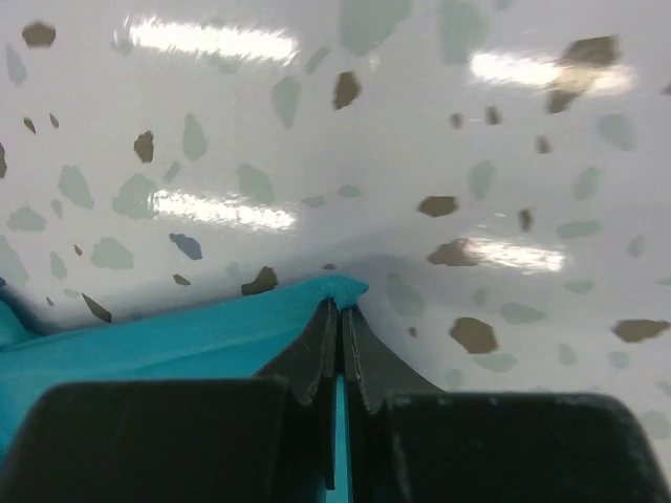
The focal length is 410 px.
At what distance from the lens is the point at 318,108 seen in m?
0.14

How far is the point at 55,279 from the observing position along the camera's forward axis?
19.5 cm

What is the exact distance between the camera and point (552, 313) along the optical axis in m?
0.16

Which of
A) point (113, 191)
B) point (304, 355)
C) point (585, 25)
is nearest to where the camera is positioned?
point (304, 355)

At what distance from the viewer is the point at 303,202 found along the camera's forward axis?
0.16 m

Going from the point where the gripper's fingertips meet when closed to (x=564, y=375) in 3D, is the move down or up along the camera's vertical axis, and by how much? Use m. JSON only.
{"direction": "down", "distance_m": 0.032}

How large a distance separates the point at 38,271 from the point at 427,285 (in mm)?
182

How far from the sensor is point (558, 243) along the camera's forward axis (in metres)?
0.15

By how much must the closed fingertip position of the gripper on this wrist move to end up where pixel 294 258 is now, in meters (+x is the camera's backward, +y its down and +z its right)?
(-0.020, -0.018, -0.019)

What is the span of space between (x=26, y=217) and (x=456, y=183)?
0.610ft

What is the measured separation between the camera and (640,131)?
0.429ft

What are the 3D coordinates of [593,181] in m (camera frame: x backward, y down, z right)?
(-0.139, -0.026, 0.085)

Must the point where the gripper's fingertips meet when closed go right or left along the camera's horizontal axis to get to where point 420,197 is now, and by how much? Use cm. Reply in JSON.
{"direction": "right", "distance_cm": 3.0}

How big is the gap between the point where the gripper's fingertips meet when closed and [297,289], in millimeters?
23

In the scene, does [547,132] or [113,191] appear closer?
[547,132]

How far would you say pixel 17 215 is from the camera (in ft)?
0.60

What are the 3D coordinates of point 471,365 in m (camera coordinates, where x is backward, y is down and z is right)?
(-0.177, 0.046, 0.055)

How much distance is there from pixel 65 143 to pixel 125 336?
8.5cm

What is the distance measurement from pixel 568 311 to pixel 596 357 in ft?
0.08

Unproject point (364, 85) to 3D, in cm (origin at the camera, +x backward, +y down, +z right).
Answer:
(-13.9, -5.8, 0.7)

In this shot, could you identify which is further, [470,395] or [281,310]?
[281,310]

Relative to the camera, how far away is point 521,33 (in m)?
0.12

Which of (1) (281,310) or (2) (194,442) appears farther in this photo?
(1) (281,310)

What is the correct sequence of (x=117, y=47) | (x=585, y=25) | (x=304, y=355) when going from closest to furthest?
(x=304, y=355) → (x=585, y=25) → (x=117, y=47)

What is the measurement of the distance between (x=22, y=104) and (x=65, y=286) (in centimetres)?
8.2

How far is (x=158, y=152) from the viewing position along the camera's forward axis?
0.16 metres

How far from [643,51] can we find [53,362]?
26.3cm
